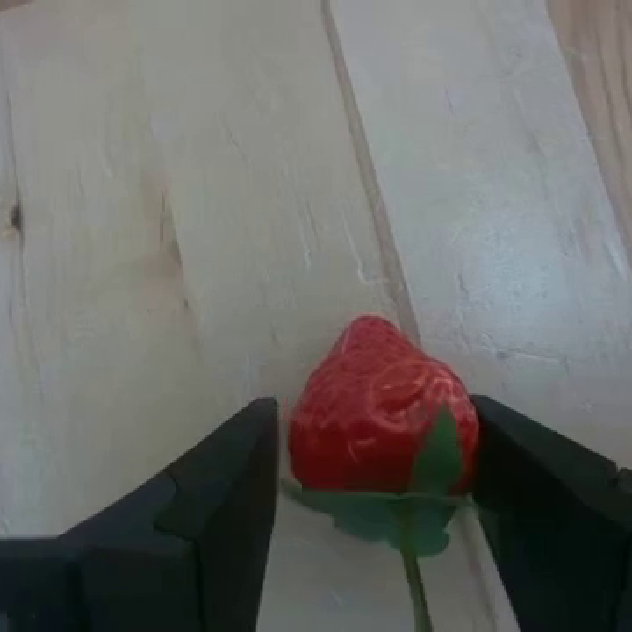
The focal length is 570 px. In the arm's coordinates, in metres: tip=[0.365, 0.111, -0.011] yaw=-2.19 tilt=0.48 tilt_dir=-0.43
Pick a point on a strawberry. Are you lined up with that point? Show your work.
Strawberry: pixel (373, 418)
Spot straight below the gripper: (374, 416)
Offset right in the picture ~ 0.000 m
Offset up in the picture ~ 0.001 m
Picture right, in the arm's axes = (cos(yaw), sin(yaw)) = (cos(-2.19), sin(-2.19)) = (-0.580, -0.814)
Picture up, in the arm's axes = (-sin(yaw), cos(yaw)) = (0.814, -0.580)
Move = offset right * picture right + offset up * picture up = 0.000 * (-0.580, -0.814) + 0.001 * (0.814, -0.580) = (0.001, -0.001) m
Goal = tip + move = (0.365, 0.111) + (0.001, -0.001) = (0.366, 0.110) m
Length of the move = sqrt(0.001**2 + (-0.001)**2) = 0.001 m
Lined up (within 0.02 m)? 0.001 < 0.02, so yes
